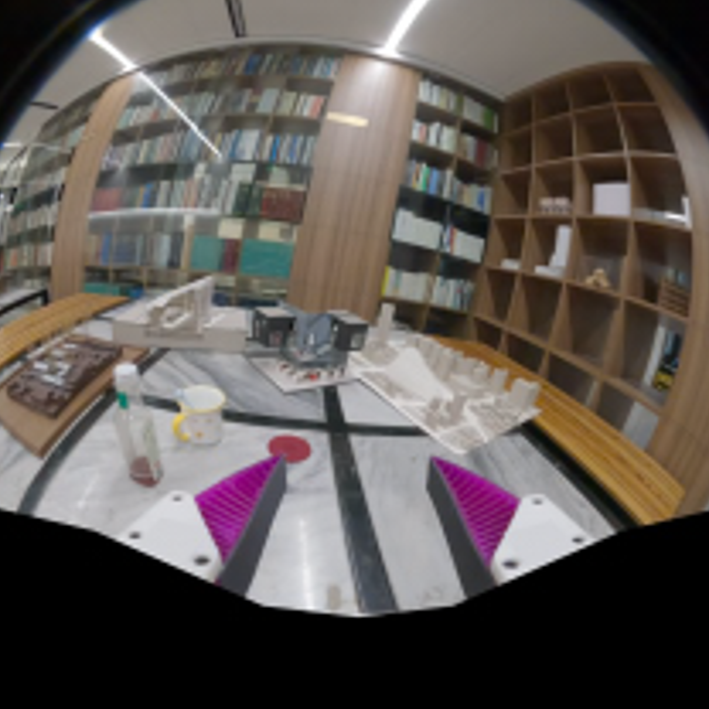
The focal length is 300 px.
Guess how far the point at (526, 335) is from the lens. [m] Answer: 2.06 meters
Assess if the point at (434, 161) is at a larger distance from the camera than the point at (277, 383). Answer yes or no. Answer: Yes
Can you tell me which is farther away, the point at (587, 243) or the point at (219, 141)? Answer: The point at (219, 141)
